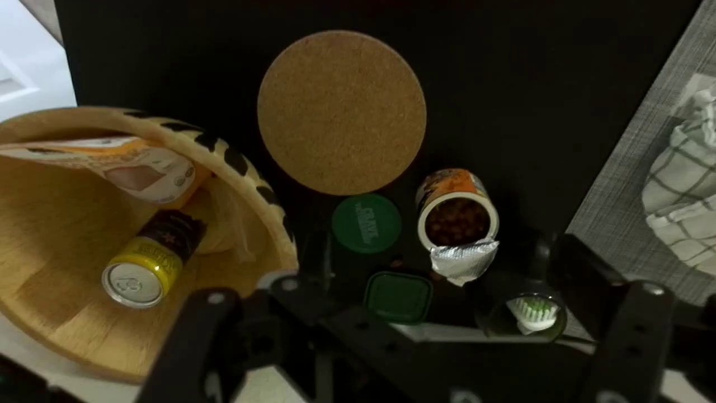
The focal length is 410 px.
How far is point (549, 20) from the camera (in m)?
0.40
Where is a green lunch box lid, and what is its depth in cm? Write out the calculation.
Position in the image: (399, 297)
Endpoints: (366, 293), (429, 303)
Apparent span = √((429 - 366)² + (303 - 293)²) = 64 px
Real span ≈ 8.9 cm
Distance from the camera = focal length × real span / apparent span = 410 × 8.9 / 64 = 57.0 cm
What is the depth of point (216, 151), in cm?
32.6
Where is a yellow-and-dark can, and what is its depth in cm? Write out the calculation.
Position in the image: (154, 258)
Endpoints: (134, 237), (177, 279)
Apparent span = √((177 - 134)² + (279 - 237)²) = 60 px
Real span ≈ 5.5 cm
Distance from the camera = focal length × real span / apparent span = 410 × 5.5 / 60 = 37.6 cm
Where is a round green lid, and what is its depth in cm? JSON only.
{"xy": [366, 223], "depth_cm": 51.2}
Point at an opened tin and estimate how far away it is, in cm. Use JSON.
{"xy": [450, 182], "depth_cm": 44.3}
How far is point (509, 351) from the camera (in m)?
0.09
